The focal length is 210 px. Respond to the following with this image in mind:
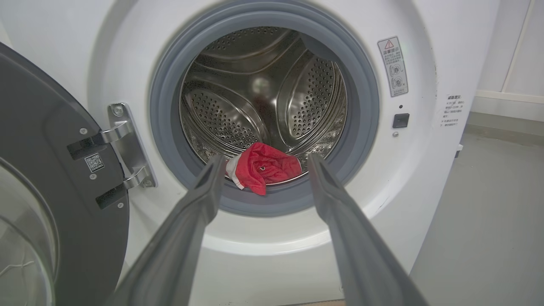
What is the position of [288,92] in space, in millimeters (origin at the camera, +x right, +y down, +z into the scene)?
(61, -196, 746)

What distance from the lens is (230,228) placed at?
1.333 ft

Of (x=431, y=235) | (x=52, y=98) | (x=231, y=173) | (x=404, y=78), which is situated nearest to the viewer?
(x=52, y=98)

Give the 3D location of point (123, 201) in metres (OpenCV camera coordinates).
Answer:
(-0.213, 0.078, 0.296)

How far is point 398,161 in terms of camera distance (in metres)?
0.350

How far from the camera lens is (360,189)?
379 millimetres

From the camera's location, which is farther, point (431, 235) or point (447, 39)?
point (431, 235)

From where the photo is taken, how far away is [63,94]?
22.8cm

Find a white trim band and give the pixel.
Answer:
[233, 168]

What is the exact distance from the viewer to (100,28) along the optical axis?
0.236m

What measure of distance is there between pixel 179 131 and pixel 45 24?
8.01 inches

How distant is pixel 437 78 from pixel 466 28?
0.066 m

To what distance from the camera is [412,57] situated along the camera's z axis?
278 mm

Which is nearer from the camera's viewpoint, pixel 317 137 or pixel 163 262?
pixel 163 262

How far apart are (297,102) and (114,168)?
60.0 centimetres

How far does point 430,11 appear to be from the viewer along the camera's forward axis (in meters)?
0.239

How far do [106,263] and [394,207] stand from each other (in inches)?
18.34

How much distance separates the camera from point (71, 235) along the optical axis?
24.2cm
